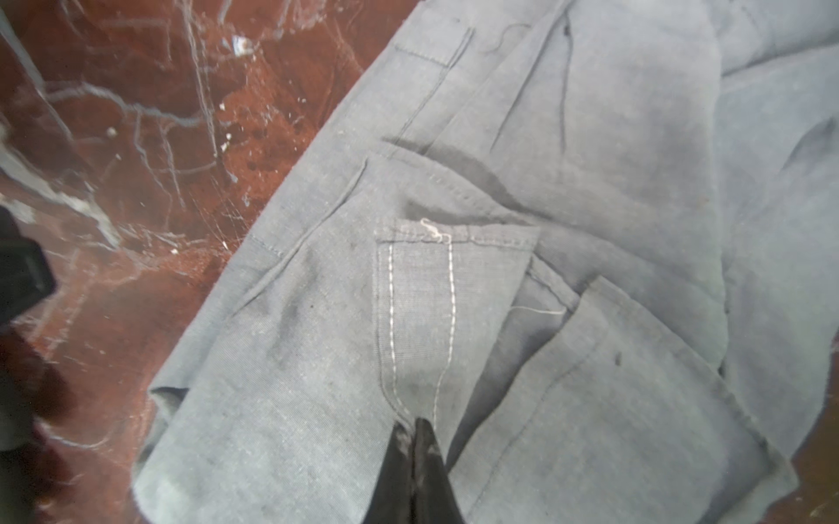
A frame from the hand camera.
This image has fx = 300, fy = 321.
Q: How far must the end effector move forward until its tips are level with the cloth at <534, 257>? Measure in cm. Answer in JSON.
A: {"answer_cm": 5.1}
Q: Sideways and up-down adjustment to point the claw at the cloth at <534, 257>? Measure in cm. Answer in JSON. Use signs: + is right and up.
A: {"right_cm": 5.5, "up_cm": 3.4}
